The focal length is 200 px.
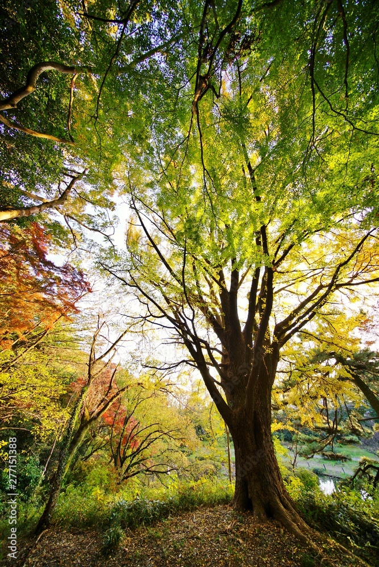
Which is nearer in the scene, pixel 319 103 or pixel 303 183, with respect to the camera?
pixel 319 103

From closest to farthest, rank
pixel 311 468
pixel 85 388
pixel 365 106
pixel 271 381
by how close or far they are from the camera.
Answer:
pixel 365 106, pixel 271 381, pixel 85 388, pixel 311 468

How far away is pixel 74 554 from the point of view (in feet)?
9.80

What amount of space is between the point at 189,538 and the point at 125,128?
6213 mm

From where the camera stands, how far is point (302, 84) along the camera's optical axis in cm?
241

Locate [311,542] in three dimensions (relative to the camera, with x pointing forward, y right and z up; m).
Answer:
(2.46, 1.53, -3.26)

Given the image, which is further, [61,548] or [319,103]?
[61,548]

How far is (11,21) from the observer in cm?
232

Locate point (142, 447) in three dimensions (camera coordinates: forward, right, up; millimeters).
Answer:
(9594, -2279, -8017)

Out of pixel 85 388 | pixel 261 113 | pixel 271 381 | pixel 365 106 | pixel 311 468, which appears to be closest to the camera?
pixel 365 106

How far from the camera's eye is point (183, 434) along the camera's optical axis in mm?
9227

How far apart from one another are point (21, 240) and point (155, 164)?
3.06m

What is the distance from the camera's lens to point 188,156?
3176 mm

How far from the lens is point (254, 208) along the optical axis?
296 cm

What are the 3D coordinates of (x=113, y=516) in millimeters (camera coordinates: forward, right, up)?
(3578, -1389, -4255)

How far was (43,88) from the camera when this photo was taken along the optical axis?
306 centimetres

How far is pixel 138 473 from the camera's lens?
29.3 feet

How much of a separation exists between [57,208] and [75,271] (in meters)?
1.48

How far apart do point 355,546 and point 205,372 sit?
294 centimetres

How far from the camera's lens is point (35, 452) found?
321 inches

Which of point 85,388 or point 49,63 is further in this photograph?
point 85,388

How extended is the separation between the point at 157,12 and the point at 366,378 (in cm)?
1014

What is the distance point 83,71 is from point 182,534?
679 centimetres
